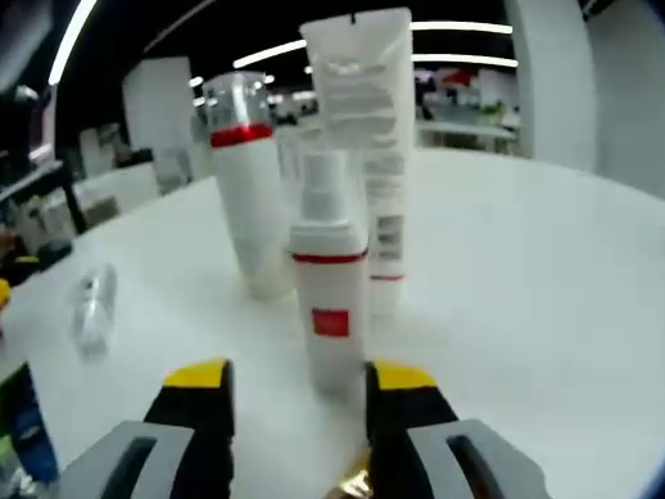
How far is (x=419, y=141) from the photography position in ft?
6.95

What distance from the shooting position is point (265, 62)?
13.019 ft

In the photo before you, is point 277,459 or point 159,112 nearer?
point 277,459

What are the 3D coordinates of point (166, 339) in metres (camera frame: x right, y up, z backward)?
(-0.123, -0.069, -0.170)

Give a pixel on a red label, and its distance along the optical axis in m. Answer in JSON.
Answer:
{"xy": [331, 322], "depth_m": 0.107}

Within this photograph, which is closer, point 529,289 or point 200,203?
point 529,289

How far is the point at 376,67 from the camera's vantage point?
113 millimetres

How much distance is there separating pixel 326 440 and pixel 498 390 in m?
0.10

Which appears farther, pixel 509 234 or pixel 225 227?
pixel 225 227

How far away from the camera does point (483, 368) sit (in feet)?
0.43

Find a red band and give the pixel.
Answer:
(240, 136)

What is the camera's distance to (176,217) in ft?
1.40

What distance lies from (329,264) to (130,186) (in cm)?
222.4

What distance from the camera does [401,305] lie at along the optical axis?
0.19 metres

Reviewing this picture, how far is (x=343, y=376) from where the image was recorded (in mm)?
125

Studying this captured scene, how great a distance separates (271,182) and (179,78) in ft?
15.88

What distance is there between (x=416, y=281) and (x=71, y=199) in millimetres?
1041

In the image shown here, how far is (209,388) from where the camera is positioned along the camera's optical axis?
0.245 ft

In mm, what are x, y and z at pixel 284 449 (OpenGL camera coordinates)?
(-20, -96, -103)

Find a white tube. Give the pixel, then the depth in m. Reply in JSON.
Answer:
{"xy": [365, 117], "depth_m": 0.126}
